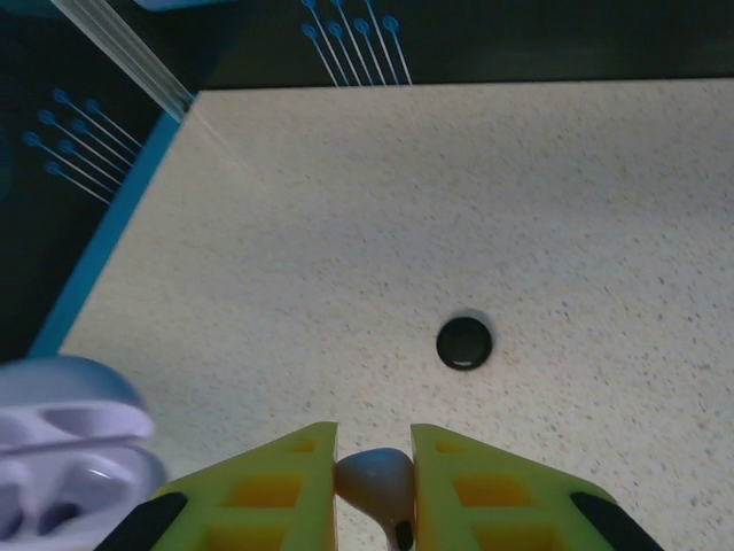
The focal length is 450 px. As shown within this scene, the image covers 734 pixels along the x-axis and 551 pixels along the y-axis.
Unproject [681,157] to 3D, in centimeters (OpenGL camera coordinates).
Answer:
(28.6, 11.2, -40.6)

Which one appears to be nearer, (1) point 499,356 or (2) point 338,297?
(1) point 499,356

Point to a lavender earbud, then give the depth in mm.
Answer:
(373, 480), 82 mm

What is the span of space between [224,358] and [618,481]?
15.35 inches

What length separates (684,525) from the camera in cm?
30.4

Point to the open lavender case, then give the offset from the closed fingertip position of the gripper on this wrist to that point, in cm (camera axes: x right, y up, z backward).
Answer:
(69, 458), offset (-6.7, -0.4, -0.4)

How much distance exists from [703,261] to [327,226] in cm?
36.2

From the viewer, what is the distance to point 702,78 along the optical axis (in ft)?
1.413

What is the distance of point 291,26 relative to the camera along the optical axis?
1.802 feet

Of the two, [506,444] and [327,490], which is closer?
[327,490]

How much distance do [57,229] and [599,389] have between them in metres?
0.719

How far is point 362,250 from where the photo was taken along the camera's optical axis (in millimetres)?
491

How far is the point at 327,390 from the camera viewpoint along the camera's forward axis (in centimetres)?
43.9

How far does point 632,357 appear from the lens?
1.170 ft

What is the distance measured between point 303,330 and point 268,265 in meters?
0.099

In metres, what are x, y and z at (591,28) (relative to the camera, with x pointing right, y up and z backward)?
(0.212, 0.240, -0.423)

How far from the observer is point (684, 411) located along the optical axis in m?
0.330

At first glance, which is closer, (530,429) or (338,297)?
(530,429)

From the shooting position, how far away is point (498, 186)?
0.463 meters
